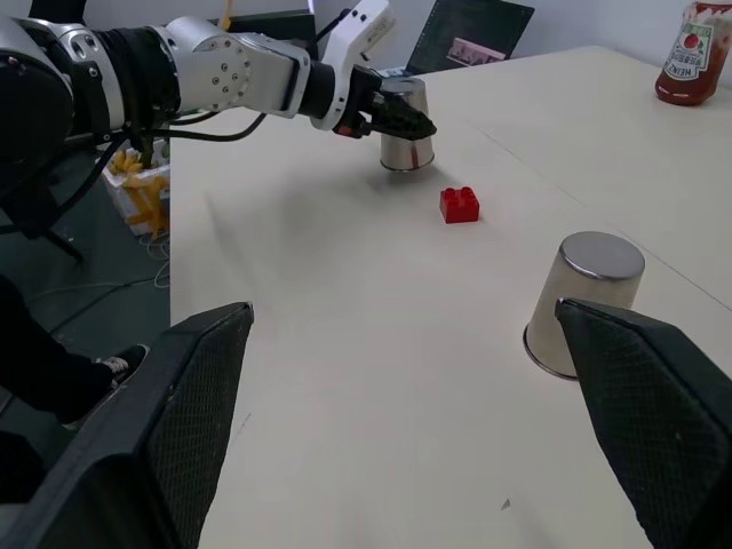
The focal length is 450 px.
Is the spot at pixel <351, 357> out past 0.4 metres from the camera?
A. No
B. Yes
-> A
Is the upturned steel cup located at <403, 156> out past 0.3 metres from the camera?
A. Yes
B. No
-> A
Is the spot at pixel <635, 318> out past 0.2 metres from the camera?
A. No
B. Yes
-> A
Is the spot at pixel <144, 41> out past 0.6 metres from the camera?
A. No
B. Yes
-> A
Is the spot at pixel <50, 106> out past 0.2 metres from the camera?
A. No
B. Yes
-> B
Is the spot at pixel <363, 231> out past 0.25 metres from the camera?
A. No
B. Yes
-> B
